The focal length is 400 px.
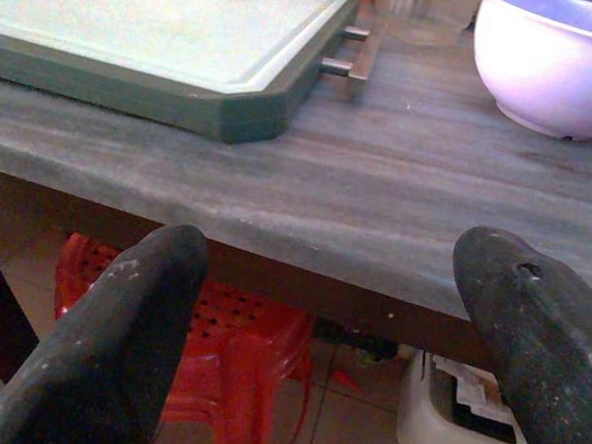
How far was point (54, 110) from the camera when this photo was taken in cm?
18.4

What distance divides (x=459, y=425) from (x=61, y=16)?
0.700 m

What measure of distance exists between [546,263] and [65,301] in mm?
456

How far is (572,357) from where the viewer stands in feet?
0.195

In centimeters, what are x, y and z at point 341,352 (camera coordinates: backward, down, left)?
(-89.9, 29.4, -10.2)

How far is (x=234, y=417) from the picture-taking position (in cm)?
44.9

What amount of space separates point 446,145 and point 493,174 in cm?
2.9

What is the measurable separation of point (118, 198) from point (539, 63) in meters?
0.219

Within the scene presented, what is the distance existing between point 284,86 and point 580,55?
5.80 inches

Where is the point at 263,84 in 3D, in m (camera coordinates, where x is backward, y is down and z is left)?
(-0.186, -0.063, 0.015)

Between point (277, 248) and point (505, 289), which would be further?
point (277, 248)

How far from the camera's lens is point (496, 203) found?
0.178 meters

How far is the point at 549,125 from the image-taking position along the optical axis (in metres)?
0.232

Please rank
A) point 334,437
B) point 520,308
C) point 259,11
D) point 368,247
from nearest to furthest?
point 520,308 → point 368,247 → point 259,11 → point 334,437

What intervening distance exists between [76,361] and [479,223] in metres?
0.154

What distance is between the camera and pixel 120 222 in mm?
166

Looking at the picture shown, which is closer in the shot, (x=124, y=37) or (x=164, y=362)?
(x=164, y=362)

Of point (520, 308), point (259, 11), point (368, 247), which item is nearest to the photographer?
point (520, 308)

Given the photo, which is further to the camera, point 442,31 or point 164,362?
point 442,31

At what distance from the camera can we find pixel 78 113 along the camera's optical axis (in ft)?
0.606

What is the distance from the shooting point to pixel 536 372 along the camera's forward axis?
0.067 meters

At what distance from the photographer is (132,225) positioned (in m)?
0.165

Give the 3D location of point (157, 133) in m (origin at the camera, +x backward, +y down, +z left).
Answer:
(-0.180, -0.039, 0.062)
